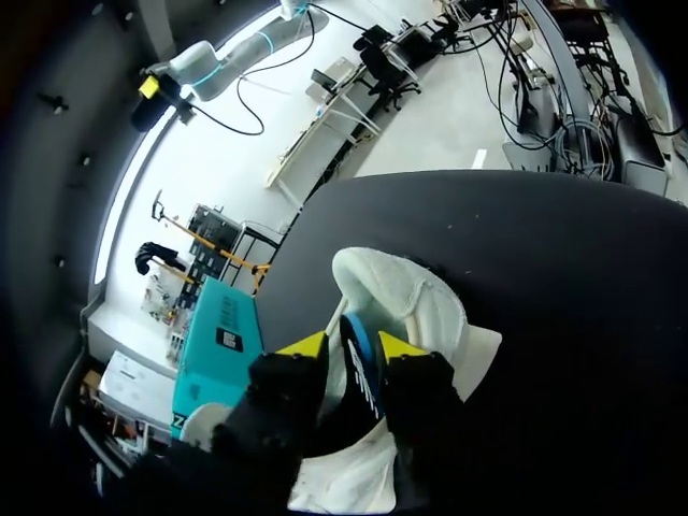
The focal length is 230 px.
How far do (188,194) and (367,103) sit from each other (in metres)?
2.963

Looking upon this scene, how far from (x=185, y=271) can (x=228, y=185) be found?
48.24 inches

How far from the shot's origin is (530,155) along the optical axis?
23.10 inches

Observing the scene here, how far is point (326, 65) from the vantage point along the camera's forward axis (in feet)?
8.590

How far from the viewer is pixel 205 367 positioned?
0.261m

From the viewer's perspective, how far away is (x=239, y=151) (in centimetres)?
250.8

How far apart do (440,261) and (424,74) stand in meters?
3.836

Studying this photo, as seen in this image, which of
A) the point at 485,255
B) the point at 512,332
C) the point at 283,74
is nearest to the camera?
the point at 512,332

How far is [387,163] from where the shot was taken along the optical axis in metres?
2.096

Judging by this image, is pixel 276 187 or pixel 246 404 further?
pixel 276 187

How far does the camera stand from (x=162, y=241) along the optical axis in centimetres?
229.7

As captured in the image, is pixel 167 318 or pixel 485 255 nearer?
pixel 485 255

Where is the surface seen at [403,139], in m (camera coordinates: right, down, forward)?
(0.566, -1.179, 2.088)

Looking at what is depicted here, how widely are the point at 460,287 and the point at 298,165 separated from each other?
325.4 cm

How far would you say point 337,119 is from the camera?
3053 mm

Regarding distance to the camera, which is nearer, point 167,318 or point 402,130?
point 402,130

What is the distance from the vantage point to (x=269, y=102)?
2.479m

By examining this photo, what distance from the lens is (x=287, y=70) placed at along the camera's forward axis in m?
2.412

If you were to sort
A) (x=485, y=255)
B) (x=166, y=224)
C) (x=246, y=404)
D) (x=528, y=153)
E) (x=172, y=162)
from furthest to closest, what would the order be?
1. (x=172, y=162)
2. (x=166, y=224)
3. (x=528, y=153)
4. (x=485, y=255)
5. (x=246, y=404)

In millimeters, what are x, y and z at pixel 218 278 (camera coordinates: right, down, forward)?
(-1581, 312, 2420)

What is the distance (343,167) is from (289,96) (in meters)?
1.347

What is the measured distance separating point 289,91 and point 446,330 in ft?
11.459

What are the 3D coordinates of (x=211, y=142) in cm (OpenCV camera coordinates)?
(-180.0, -144.9, 230.3)
